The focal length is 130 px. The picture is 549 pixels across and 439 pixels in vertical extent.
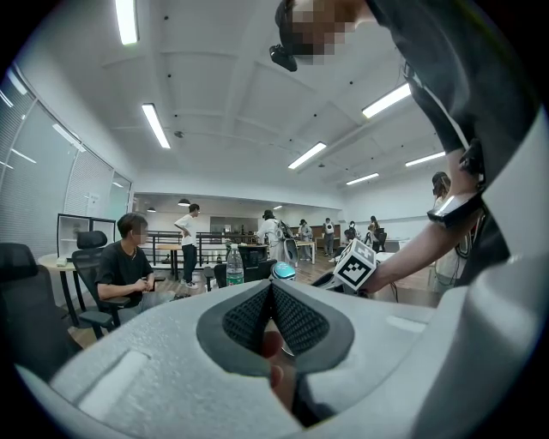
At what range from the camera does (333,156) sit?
3.720 metres

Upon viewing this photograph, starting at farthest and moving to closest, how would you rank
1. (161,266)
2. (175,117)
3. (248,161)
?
(248,161), (161,266), (175,117)

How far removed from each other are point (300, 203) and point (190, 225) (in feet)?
12.422

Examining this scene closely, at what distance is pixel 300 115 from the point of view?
8.089ft

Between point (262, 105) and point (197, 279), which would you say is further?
point (197, 279)

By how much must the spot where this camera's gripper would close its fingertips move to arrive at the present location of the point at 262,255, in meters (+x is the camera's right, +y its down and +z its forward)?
(-0.082, 0.252, 0.922)

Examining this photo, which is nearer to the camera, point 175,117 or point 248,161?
point 175,117

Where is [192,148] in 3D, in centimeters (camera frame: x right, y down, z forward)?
(-241.9, -213.3, 331.5)

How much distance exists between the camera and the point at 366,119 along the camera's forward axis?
7.038 ft

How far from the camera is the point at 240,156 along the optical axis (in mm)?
4017

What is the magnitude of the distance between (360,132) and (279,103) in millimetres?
2113

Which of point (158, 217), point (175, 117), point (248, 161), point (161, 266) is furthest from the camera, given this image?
point (158, 217)

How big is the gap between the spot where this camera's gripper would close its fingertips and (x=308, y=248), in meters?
5.021

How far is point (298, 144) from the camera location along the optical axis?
3433mm

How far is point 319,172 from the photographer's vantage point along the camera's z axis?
4.810m

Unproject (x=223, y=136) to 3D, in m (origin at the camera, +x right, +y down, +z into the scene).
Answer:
(-1.315, -2.223, 3.058)

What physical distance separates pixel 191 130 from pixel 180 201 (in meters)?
2.771

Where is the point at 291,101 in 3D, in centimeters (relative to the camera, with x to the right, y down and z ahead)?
(39.7, -242.6, 213.2)

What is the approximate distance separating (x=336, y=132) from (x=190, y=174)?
4.234 m

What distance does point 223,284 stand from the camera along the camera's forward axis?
87.4 centimetres

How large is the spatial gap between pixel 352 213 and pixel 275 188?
11.906ft

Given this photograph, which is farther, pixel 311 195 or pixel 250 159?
pixel 311 195

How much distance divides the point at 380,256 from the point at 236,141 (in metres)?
4.143

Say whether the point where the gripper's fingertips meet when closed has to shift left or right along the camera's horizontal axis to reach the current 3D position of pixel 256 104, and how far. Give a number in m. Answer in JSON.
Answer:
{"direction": "left", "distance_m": 0.329}

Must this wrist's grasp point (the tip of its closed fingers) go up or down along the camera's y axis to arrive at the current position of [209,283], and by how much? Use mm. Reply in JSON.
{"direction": "down", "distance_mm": 623}

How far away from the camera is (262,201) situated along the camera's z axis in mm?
4292

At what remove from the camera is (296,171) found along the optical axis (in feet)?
15.894
